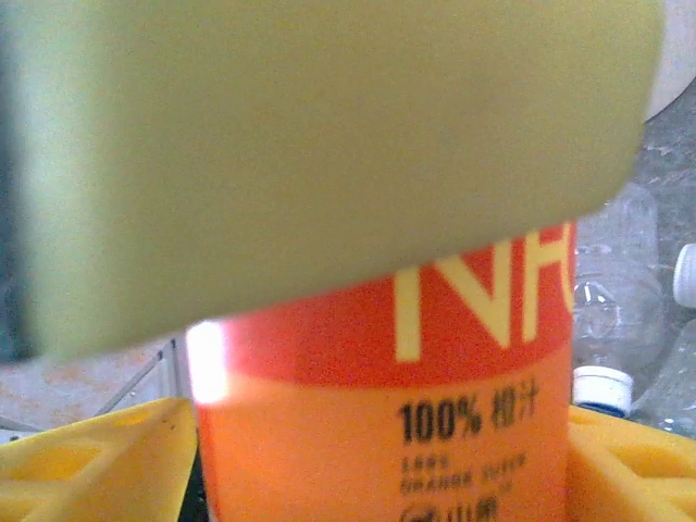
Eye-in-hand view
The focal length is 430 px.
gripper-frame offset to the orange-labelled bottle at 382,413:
0.3cm right, 3.0cm up, 2.8cm back
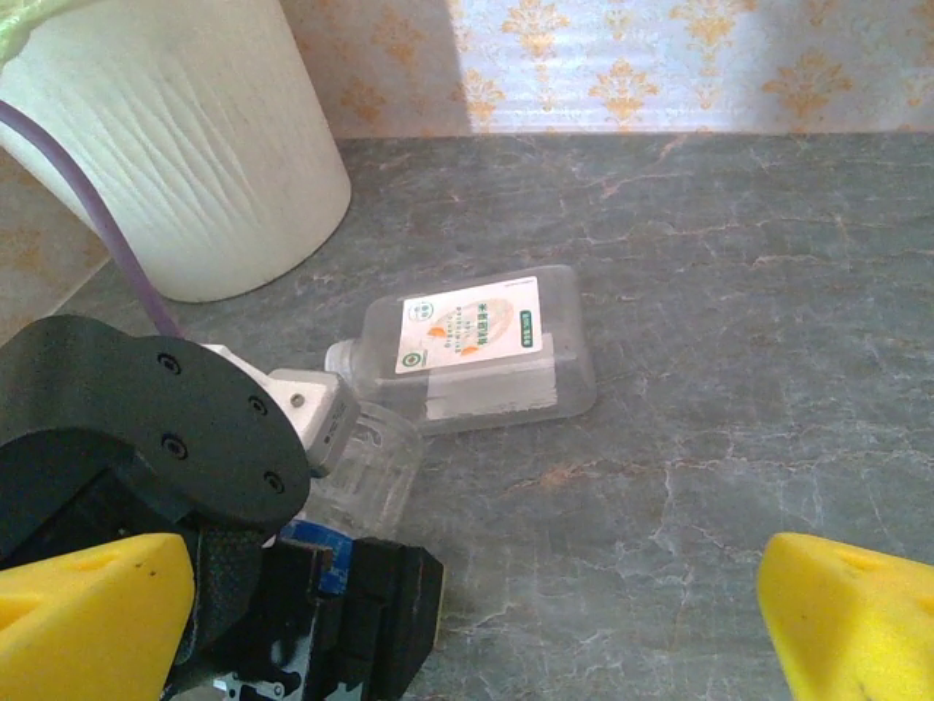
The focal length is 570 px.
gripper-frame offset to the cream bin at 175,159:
21.3cm left, 1.5cm up, 35.4cm forward
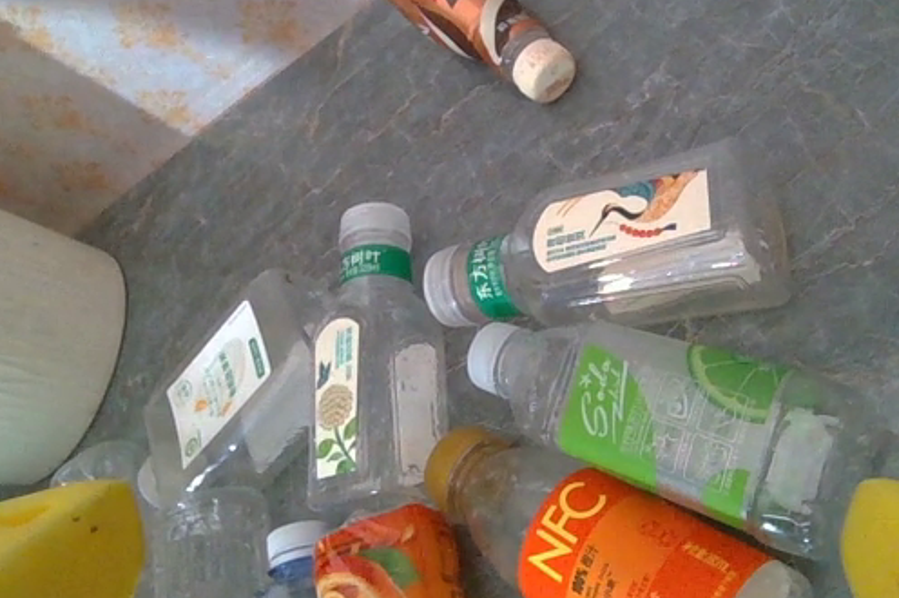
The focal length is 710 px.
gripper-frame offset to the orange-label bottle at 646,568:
5.1cm right, 12.2cm down, 9.2cm forward
